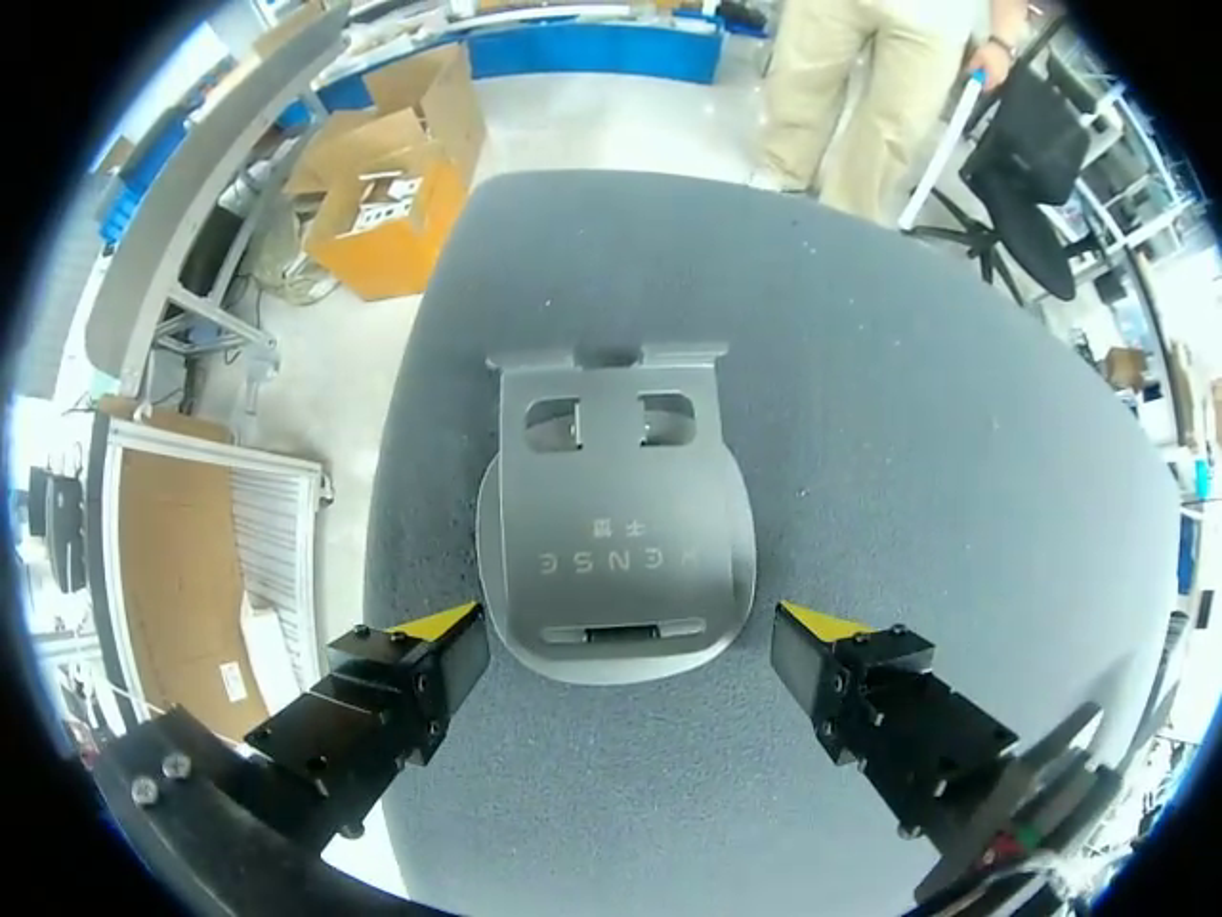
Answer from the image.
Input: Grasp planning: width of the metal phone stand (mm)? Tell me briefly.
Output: About 86 mm across.
